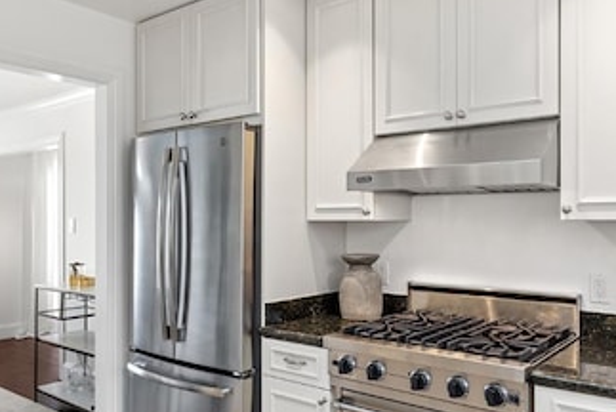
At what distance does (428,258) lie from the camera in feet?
9.34

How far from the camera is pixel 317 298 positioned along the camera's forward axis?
9.61 feet

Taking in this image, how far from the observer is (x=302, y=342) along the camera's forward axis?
8.04ft

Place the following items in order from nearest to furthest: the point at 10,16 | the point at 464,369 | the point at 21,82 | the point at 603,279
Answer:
the point at 464,369
the point at 603,279
the point at 10,16
the point at 21,82

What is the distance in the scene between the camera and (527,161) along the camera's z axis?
2.11 metres

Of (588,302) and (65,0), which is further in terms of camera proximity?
(65,0)

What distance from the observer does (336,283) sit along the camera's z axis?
122 inches

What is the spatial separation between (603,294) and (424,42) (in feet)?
4.18

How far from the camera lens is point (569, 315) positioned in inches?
94.1

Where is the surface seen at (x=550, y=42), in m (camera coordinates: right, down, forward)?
(0.89, -0.60, 2.18)

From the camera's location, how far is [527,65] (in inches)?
87.9

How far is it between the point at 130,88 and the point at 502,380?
2478mm

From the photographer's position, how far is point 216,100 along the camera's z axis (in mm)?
2852

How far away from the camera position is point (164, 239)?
2829 mm

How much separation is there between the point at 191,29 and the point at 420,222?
1512mm

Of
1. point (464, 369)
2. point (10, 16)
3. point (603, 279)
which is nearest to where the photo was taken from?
point (464, 369)

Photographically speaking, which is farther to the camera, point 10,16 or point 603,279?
point 10,16

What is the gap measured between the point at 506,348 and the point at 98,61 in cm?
248

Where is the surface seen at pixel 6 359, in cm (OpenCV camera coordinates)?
(-304, 156, 573)

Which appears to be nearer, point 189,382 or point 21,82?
point 189,382

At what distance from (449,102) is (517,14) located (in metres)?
0.41

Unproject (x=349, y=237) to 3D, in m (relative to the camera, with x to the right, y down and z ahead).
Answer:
(0.23, 0.18, 3.14)

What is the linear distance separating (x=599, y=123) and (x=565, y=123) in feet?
0.38
